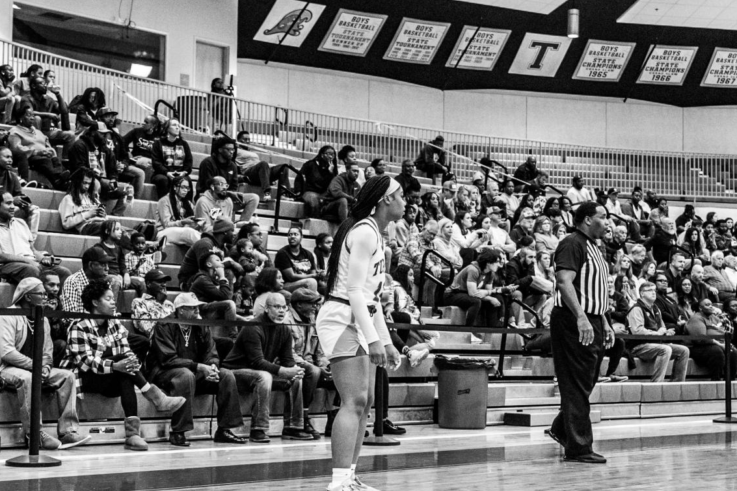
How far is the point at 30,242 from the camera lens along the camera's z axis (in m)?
10.6

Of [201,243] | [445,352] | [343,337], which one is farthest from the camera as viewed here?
[445,352]

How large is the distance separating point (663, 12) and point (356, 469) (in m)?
23.2

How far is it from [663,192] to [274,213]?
15.6 metres

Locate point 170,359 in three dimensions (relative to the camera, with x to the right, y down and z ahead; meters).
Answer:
(-1.49, 0.86, 9.07)

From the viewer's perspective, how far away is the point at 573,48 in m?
30.0

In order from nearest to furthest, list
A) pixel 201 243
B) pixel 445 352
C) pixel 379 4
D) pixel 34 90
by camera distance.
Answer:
pixel 201 243 → pixel 445 352 → pixel 34 90 → pixel 379 4

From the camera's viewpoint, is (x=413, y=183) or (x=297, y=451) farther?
(x=413, y=183)

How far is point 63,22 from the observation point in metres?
22.7

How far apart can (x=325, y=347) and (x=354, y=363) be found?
0.53ft

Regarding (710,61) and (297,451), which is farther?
(710,61)

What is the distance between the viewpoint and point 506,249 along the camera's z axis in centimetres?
1633

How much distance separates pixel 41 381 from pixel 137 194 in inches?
239

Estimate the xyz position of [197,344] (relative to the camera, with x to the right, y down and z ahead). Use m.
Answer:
(-1.36, 0.79, 9.56)

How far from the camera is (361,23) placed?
1079 inches

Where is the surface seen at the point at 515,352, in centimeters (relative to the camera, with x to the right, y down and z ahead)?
(167, 123, 1394)

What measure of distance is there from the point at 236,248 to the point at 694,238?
1201 cm

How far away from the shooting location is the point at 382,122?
2893 cm

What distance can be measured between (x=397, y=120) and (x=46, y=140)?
53.5 ft

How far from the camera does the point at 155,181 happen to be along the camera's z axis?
1413 centimetres

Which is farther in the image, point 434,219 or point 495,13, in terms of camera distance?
point 495,13

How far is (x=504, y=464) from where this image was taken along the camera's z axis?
8007 millimetres

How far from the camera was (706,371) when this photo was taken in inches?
620
